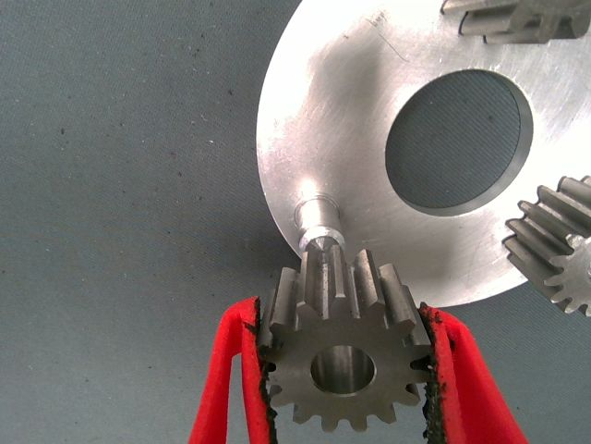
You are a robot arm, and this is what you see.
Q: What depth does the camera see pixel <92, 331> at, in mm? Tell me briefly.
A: Seen from the camera, pixel <92, 331> lies at a depth of 166 mm.
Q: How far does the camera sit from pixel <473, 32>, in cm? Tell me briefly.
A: Pixel <473, 32> lies at roughly 10.3 cm from the camera.
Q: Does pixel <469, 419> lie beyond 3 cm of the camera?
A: Yes
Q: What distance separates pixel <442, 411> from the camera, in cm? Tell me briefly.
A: Pixel <442, 411> appears at a camera distance of 6.9 cm.
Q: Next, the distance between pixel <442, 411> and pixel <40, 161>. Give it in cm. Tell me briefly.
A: The distance of pixel <442, 411> from pixel <40, 161> is about 14.8 cm.
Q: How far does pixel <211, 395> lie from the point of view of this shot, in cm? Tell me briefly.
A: Pixel <211, 395> sits 6.8 cm from the camera.
